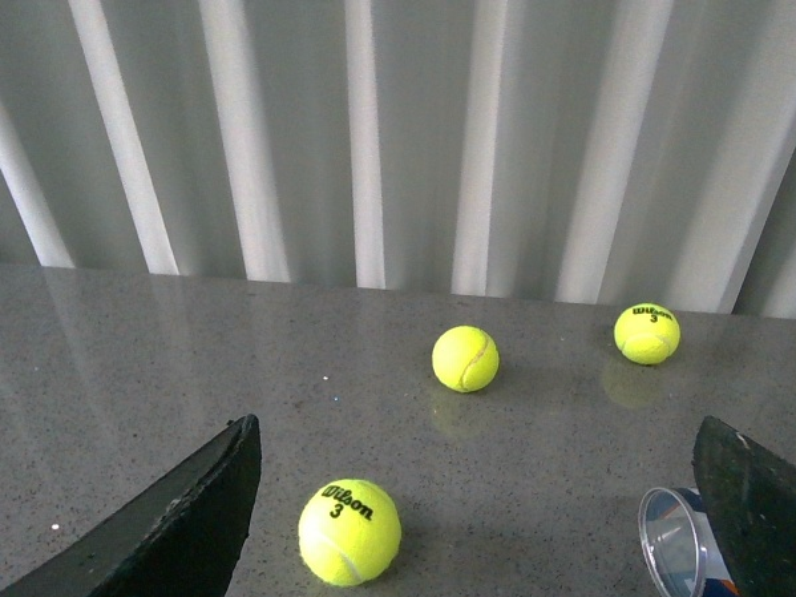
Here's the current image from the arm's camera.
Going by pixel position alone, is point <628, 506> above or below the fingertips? In the shot, point <628, 506> is below the fingertips.
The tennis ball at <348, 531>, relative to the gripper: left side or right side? Hmm, left.
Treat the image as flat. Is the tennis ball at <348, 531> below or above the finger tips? In the image, the tennis ball at <348, 531> is below the finger tips.
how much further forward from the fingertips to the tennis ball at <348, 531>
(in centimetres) Roughly 14 centimetres.
